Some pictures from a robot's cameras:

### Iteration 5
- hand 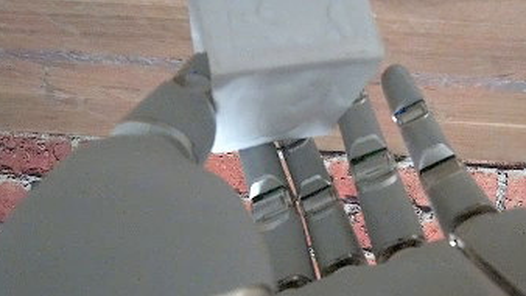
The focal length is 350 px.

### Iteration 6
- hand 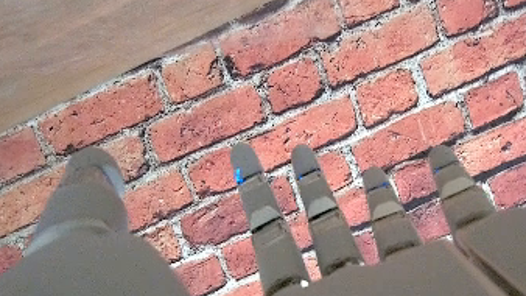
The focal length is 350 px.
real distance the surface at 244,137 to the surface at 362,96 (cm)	19.0
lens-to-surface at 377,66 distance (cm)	52.0
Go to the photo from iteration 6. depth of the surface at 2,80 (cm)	42.4
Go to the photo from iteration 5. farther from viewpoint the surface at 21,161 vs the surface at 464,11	surface at 21,161
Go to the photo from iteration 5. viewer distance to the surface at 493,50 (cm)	22.4
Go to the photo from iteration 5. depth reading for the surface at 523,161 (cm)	49.8
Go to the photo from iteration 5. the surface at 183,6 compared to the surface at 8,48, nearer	surface at 183,6
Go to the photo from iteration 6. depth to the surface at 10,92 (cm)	46.1
